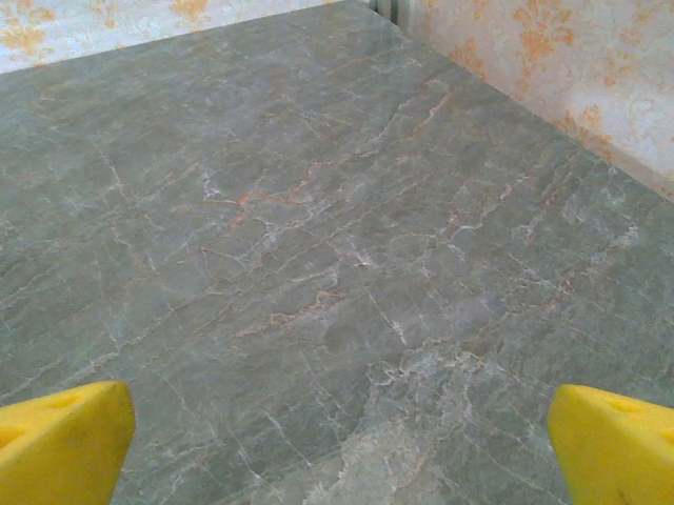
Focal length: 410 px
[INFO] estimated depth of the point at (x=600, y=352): 6.5 inches.
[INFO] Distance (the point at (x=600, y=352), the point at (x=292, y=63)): 12.1 inches.
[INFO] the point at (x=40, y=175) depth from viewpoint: 10.1 inches.
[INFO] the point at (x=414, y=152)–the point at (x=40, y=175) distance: 9.3 inches.
